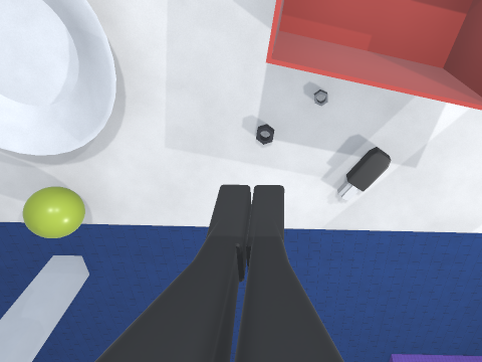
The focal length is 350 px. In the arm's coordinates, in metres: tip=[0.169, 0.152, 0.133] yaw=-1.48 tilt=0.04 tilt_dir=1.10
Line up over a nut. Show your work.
Nut: at (320, 102)
Where the gripper would land: (276, 74)
Offset right in the image ≈ 0.032 m
Offset up in the image ≈ -0.019 m
Image right, in the arm's axes = (cos(yaw), sin(yaw)) = (cos(-1.48), sin(-1.48)) = (0.091, -0.996)
Image up, in the arm's axes = (-sin(yaw), cos(yaw)) = (0.996, 0.091)
Move = offset right × image right + offset up × image up = 0.032 × (0.091, -0.996) + (-0.019) × (0.996, 0.091) = (-0.016, -0.034) m
New position = tip + move = (0.169, 0.152) + (-0.016, -0.034) = (0.153, 0.118) m
Distance to move = √((-0.016)² + (-0.034)²) = 0.038 m
Lined up already (within 0.02 m)? 0.038 ≥ 0.02, so no
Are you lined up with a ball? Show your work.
Ball: at (53, 212)
Where the gripper would land: (276, 74)
Offset right in the image ≈ -0.171 m
Offset up in the image ≈ -0.101 m
Image right, in the arm's axes = (cos(yaw), sin(yaw)) = (cos(-1.48), sin(-1.48)) = (0.091, -0.996)
Image up, in the arm's axes = (-sin(yaw), cos(yaw)) = (0.996, 0.091)
Move = offset right × image right + offset up × image up = -0.171 × (0.091, -0.996) + (-0.101) × (0.996, 0.091) = (-0.116, 0.161) m
New position = tip + move = (0.169, 0.152) + (-0.116, 0.161) = (0.053, 0.313) m
Distance to move = √((-0.116)² + 0.161²) = 0.198 m
Lined up (within 0.02 m)? 0.198 ≥ 0.02, so no
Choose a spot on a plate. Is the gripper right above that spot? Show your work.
Plate: at (38, 74)
Where the gripper would land: (276, 74)
Offset right in the image ≈ -0.167 m
Offset up in the image ≈ -0.004 m
Image right, in the arm's axes = (cos(yaw), sin(yaw)) = (cos(-1.48), sin(-1.48)) = (0.091, -0.996)
Image up, in the arm's axes = (-sin(yaw), cos(yaw)) = (0.996, 0.091)
Move = offset right × image right + offset up × image up = -0.167 × (0.091, -0.996) + (-0.004) × (0.996, 0.091) = (-0.019, 0.166) m
New position = tip + move = (0.169, 0.152) + (-0.019, 0.166) = (0.150, 0.318) m
Distance to move = √((-0.019)² + 0.166²) = 0.167 m
Lined up (within 0.02 m)? 0.167 ≥ 0.02, so no
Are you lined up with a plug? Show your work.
Plug: at (365, 173)
Where the gripper would land: (276, 74)
Offset right in the image ≈ 0.071 m
Offset up in the image ≈ -0.073 m
Image right, in the arm's axes = (cos(yaw), sin(yaw)) = (cos(-1.48), sin(-1.48)) = (0.091, -0.996)
Image up, in the arm's axes = (-sin(yaw), cos(yaw)) = (0.996, 0.091)
Move = offset right × image right + offset up × image up = 0.071 × (0.091, -0.996) + (-0.073) × (0.996, 0.091) = (-0.066, -0.077) m
New position = tip + move = (0.169, 0.152) + (-0.066, -0.077) = (0.103, 0.075) m
Distance to move = √((-0.066)² + (-0.077)²) = 0.101 m
Lined up (within 0.02 m)? 0.101 ≥ 0.02, so no
